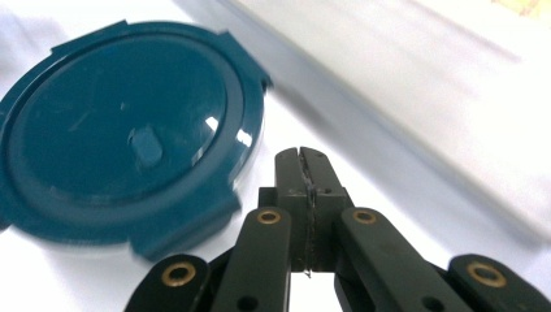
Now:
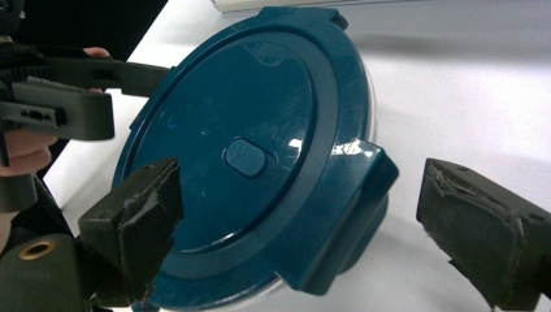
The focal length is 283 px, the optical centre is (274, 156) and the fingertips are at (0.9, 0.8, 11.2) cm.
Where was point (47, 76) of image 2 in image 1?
out of view
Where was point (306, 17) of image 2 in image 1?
[246, 64]
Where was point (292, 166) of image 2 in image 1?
[176, 174]
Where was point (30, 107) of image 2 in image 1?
out of view
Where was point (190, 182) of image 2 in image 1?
[92, 137]
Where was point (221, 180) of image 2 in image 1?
[120, 152]
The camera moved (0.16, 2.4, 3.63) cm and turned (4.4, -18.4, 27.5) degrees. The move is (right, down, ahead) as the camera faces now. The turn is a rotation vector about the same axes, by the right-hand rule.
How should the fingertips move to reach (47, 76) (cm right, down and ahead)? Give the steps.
Match in image 1: out of view, so can't triangulate
Estimated depth ≈ 17.6 cm
Right of the camera ≈ -14.3 cm
Down from the camera ≈ -5.1 cm
Offset = (right, down, depth) − fingertips = (-14.3, -5.1, 17.6) − (0.9, 0.8, 11.2) = (-15.2, -5.9, 6.4) cm
Would the fingertips close on that exact spot? no
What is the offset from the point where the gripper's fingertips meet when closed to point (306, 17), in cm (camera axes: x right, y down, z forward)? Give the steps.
Match in image 1: (246, 64)
Lens distortion: small
With the camera's turn undone = (246, 64) rotated by (-4.4, 18.4, -27.5) degrees = (300, 88)
Parallax in y = 88 − 17 = 71 px
Pixels from centre = 88 − 156 = -68 px
Depth = (focal length × move down − pixels from centre × move ahead) ÷ parallax = (283 × 2.4 − (-68) × 3.63) ÷ 71 = (679.2 − (-246.84)) ÷ 71 = 926.04 ÷ 71 = 13.0 cm
Right of the camera = (x − centre x) × depth ÷ focal length = (306 − 274) × 13.0 ÷ 283 = 1.5 cm
Down from the camera = (y − centre y) × depth ÷ focal length = (17 − 156) × 13.0 ÷ 283 = -6.4 cm
Offset = (right, down, depth) − fingertips = (1.5, -6.4, 13.0) − (0.9, 0.8, 11.2) = (0.6, -7.2, 1.8) cm
Would the fingertips close on that exact spot? no
